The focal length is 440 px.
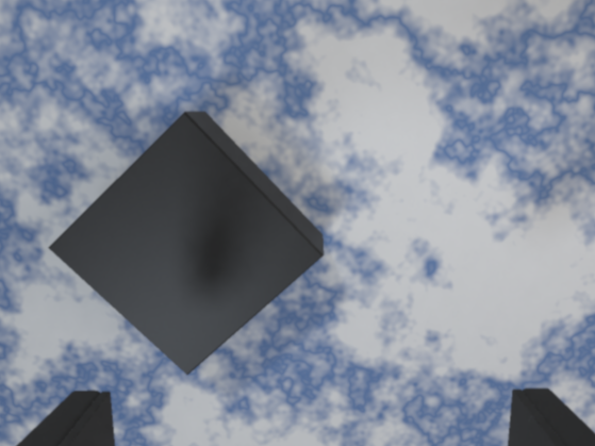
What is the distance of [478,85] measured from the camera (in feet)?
0.554

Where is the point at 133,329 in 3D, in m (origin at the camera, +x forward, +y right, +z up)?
(0.202, -0.073, -0.047)

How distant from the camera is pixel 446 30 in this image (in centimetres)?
16.4

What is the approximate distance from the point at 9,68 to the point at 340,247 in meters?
0.150

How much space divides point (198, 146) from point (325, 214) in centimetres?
6.1

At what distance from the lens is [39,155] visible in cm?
18.4

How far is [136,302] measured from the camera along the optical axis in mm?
167

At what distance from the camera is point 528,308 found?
0.627 ft

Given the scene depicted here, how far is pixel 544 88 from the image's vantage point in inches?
6.61

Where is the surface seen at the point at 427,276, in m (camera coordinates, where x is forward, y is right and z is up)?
(0.190, 0.057, -0.023)

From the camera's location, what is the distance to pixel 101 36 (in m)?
0.171

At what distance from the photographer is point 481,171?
177 mm

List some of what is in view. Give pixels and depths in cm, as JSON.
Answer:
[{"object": "box", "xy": [191, 241], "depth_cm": 16.0}]
